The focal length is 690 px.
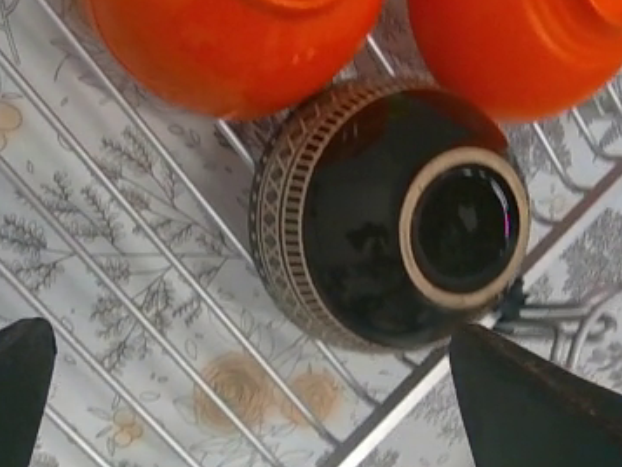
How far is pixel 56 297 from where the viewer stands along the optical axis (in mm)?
276

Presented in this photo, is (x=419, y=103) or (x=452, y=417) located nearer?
(x=419, y=103)

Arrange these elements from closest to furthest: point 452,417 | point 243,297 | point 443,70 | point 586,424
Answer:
point 586,424 < point 443,70 < point 243,297 < point 452,417

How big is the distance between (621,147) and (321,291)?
25.3cm

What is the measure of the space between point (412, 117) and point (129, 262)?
13.3 cm

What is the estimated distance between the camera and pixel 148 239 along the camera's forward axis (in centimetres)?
29.1

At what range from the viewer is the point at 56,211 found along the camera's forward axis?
27.3 centimetres

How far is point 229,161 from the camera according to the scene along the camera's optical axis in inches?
11.96

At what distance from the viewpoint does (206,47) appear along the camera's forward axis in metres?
0.211

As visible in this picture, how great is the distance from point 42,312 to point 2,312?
16 mm

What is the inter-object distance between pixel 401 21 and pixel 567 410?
0.270 meters

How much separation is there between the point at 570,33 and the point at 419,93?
0.207ft

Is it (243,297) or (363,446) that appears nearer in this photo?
(363,446)

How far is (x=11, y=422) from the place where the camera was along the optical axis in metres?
0.122

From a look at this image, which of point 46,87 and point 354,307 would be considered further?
point 46,87

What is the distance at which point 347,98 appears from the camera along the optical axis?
248 millimetres

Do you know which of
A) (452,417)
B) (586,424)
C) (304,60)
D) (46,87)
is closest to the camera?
(586,424)

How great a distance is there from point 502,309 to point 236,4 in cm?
16.6

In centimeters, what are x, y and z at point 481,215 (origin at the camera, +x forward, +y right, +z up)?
(23.5, 5.7, 0.6)

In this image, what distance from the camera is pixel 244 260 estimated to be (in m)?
0.312

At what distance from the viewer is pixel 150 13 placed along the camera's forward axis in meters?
0.205

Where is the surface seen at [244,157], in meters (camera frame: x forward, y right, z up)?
(0.282, -0.028, 0.031)

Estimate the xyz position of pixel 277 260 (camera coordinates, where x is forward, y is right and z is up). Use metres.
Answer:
(0.248, -0.012, -0.010)
